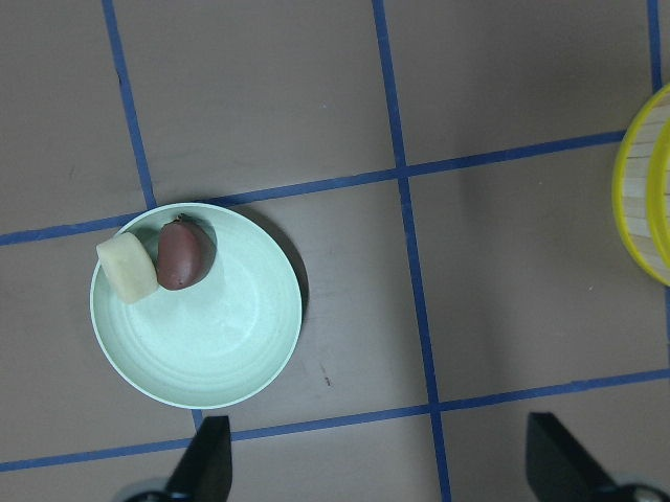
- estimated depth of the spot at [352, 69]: 45 centimetres.
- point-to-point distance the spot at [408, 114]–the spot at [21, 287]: 42 centimetres.
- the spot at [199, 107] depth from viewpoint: 46 centimetres.
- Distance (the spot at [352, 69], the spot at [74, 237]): 32 centimetres.
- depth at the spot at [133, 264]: 43 centimetres.
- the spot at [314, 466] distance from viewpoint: 51 centimetres.
